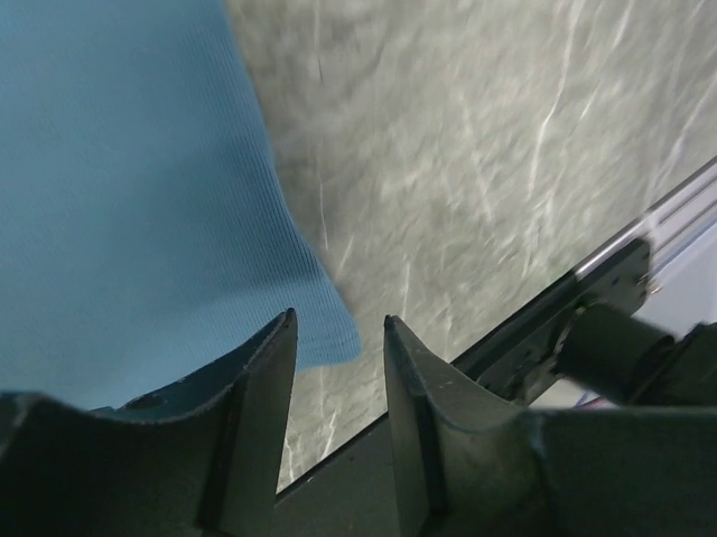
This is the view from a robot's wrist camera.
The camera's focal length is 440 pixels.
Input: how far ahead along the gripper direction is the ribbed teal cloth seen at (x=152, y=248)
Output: roughly 2.9 centimetres
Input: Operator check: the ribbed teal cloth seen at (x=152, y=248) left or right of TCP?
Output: left
